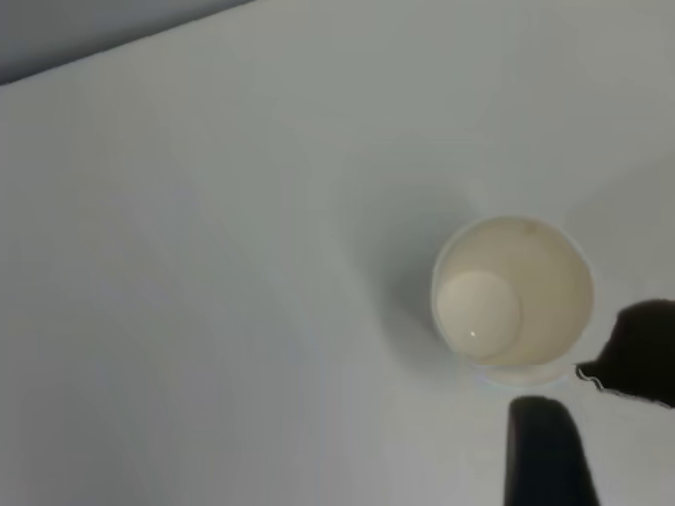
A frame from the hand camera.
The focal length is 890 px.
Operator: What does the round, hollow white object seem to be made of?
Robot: Paper or plastic
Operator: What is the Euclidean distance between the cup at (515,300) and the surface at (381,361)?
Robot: 9.9 centimeters.
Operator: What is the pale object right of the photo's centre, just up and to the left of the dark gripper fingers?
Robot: A white cup
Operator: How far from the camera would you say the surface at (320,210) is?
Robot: 60.3 centimeters.
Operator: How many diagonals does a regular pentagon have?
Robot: Five
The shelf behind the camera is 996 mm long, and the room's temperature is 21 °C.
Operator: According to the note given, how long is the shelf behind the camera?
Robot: 996 mm
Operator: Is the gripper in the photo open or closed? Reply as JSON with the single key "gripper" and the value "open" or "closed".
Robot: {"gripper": "open"}
